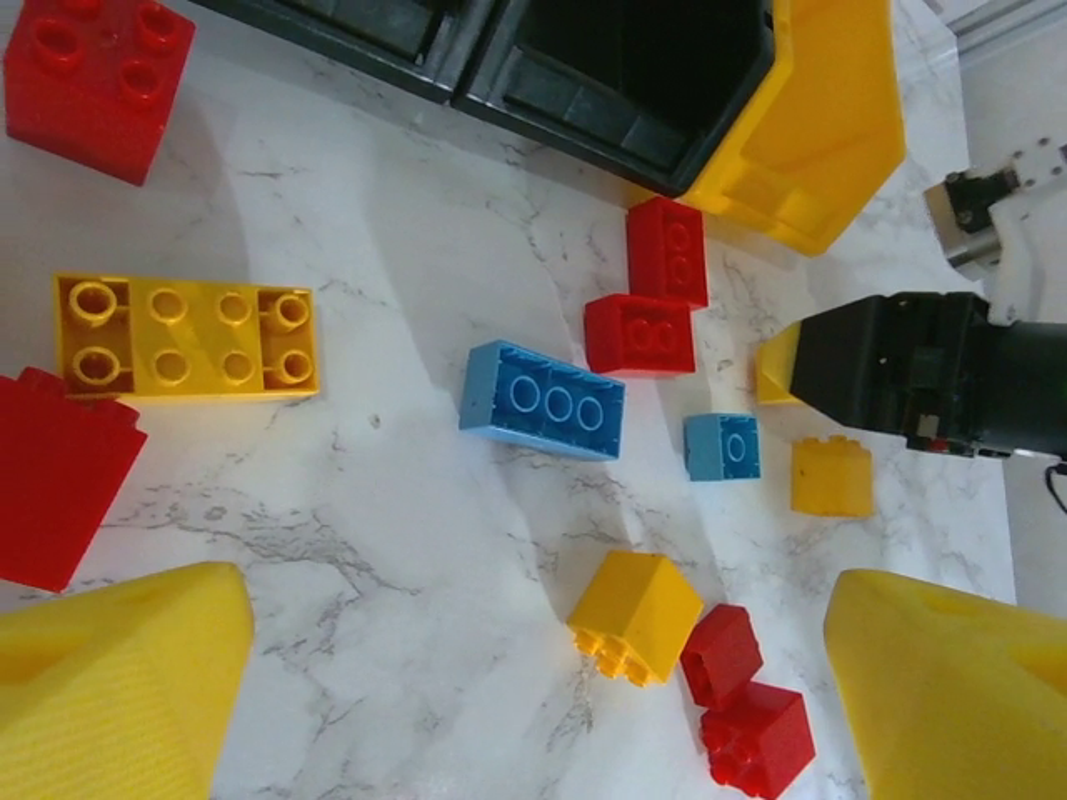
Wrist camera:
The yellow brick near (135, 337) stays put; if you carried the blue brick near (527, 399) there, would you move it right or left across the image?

left

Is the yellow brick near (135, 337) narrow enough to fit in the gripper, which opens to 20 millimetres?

no

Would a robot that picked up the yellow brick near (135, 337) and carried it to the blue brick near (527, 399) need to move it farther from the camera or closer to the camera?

farther

